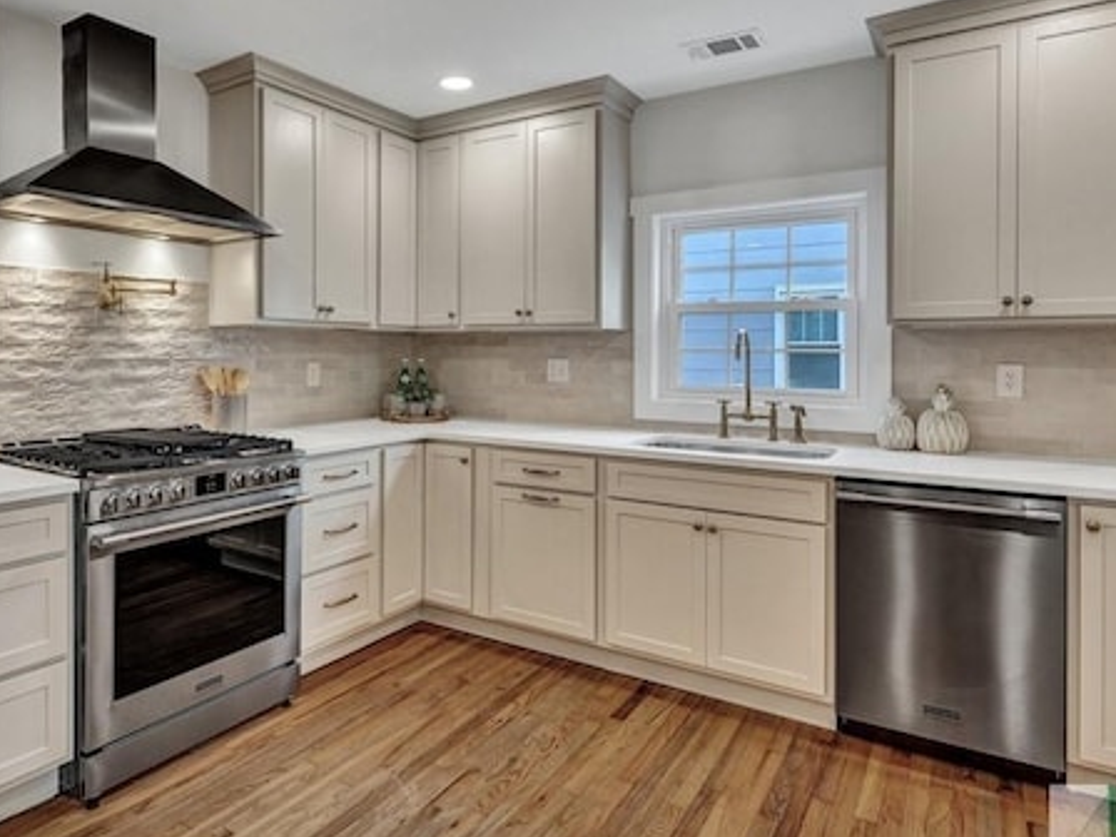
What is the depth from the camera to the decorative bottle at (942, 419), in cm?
281.1
